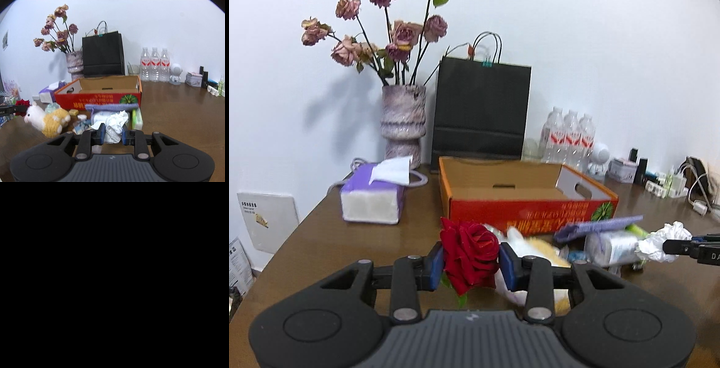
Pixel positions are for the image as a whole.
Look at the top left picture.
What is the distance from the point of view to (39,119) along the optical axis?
20.9 cm

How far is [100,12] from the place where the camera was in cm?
53.1

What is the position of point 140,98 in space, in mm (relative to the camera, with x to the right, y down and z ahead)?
(82, -8, 308)

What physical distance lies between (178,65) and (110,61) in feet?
1.389

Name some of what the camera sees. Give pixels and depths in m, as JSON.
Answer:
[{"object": "table", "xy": [176, 112], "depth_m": 0.308}]

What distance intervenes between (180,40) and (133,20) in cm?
33.7

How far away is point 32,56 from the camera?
2.765ft

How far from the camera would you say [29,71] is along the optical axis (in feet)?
3.115

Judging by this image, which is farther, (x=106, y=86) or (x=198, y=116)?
(x=106, y=86)

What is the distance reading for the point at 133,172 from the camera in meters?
0.042

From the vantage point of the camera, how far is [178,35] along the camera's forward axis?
1.567ft

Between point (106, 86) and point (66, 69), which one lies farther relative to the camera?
point (66, 69)

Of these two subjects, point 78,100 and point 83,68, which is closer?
point 78,100

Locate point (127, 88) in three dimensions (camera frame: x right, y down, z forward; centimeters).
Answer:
(7.4, -6.3, 53.2)

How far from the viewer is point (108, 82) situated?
537 millimetres

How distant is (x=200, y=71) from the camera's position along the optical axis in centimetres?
51.7

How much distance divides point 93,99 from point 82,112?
6.8 centimetres

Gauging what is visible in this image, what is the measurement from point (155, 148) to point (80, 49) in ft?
2.665
